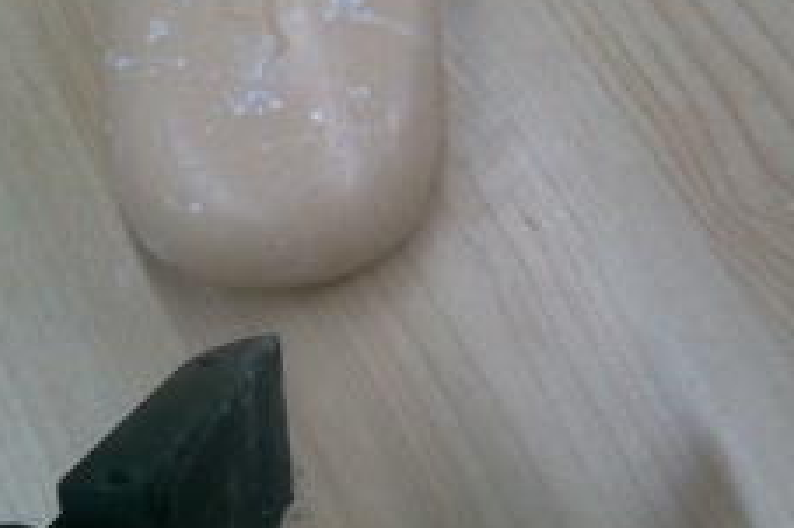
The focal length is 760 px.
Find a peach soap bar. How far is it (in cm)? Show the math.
Location: (271, 61)
Edge pixels: (106, 104), (438, 104)
Apparent size = 438 − 106 = 332 px
Physical size ≈ 5.3 cm
Depth = focal length × physical size ÷ apparent size = 760 × 5.3 ÷ 332 = 12.1 cm
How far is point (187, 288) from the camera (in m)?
0.137
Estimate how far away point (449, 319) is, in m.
0.136
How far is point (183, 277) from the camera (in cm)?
13.8
